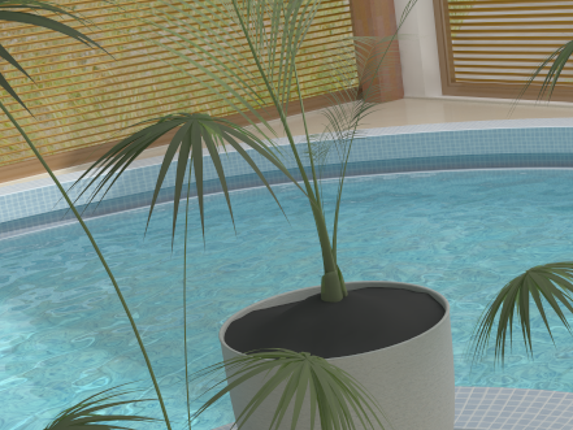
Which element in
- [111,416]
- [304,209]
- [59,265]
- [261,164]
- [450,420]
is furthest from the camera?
[261,164]

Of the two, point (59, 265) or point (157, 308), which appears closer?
point (157, 308)

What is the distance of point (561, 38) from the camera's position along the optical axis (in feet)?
34.0

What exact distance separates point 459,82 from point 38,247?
15.6ft

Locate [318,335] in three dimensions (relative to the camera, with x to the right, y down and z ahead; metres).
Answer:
(0.09, 0.33, 3.12)

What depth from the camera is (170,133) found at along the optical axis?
35.3ft

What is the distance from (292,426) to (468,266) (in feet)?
14.6

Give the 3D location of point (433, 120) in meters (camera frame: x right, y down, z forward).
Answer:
(1.30, -0.84, 10.15)

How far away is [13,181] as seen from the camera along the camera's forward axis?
32.0ft

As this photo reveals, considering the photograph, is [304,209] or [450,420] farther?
[304,209]

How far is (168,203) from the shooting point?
944 centimetres

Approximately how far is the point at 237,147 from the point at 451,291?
4.25 metres

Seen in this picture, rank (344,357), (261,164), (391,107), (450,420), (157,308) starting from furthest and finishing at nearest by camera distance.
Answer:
(391,107)
(261,164)
(157,308)
(450,420)
(344,357)

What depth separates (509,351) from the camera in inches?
208

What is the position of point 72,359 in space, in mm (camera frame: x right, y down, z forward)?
(-1100, 742, 6028)

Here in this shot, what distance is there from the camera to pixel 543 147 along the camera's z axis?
878 centimetres

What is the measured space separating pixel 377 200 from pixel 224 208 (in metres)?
1.24

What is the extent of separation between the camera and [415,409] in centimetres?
307

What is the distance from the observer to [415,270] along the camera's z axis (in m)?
6.70

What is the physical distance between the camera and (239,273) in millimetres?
7153

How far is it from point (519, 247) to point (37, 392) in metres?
2.95

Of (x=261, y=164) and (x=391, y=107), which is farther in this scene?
(x=391, y=107)

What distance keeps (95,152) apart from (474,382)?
6046mm
